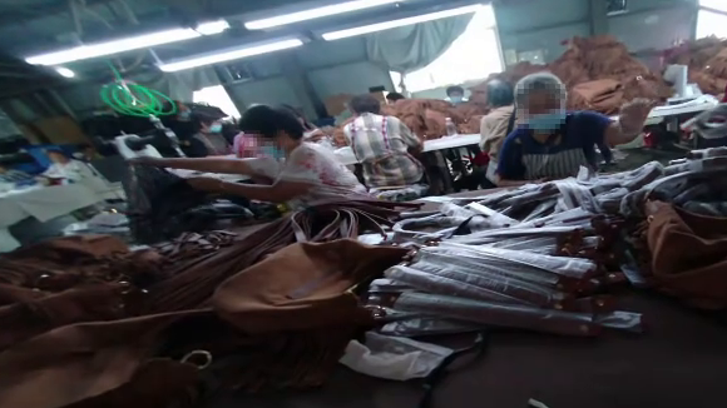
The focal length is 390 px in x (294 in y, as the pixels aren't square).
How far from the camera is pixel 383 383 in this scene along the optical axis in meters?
0.475

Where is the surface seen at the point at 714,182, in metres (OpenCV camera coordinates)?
(0.626, -0.066, 0.577)

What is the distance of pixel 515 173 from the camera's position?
152.3cm

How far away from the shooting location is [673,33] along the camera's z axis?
6845mm

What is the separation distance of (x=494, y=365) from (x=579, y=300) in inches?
6.59

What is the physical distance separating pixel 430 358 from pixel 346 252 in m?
0.404

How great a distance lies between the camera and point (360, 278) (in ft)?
2.676

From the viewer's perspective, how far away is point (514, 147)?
150.8 cm

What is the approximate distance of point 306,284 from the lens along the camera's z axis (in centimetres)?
75.1

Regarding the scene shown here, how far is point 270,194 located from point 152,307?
3.226 ft

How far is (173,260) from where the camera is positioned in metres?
1.266

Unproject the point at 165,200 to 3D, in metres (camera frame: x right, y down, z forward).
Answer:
(-0.796, 0.011, 2.074)

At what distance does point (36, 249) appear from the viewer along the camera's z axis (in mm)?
1117

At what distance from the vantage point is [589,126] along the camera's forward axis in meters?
1.347

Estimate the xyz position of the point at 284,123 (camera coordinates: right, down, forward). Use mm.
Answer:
(-264, -386, 1746)
